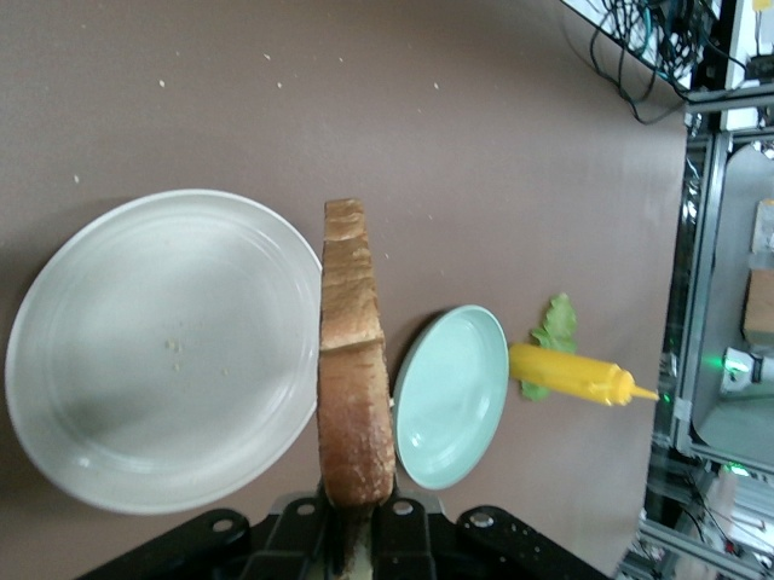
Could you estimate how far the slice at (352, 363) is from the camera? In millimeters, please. ~122 mm.
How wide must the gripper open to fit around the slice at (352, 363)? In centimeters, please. ~1.7 cm.
